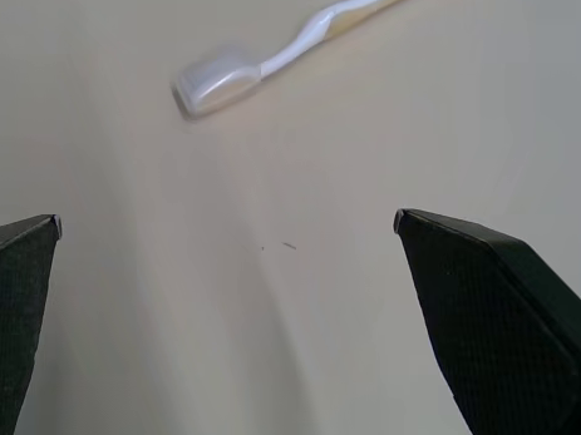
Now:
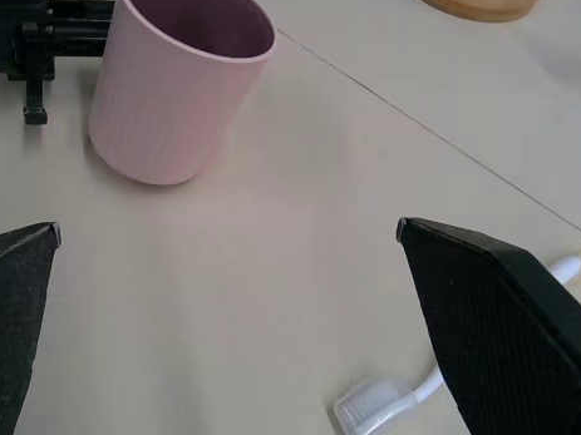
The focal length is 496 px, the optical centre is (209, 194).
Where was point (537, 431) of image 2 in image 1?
on the gripper
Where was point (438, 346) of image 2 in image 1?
on the gripper
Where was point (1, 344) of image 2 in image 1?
on the gripper
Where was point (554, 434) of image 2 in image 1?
on the gripper
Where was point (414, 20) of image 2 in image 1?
out of view
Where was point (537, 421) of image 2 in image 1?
on the gripper
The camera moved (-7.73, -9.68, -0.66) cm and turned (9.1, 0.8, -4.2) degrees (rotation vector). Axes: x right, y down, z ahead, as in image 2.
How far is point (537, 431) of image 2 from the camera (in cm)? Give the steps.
Match in image 1: it moves with the camera, so can't triangulate
Depth ≈ 6.3 cm
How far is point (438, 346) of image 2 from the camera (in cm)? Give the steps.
Match in image 1: it moves with the camera, so can't triangulate
Depth ≈ 8.7 cm
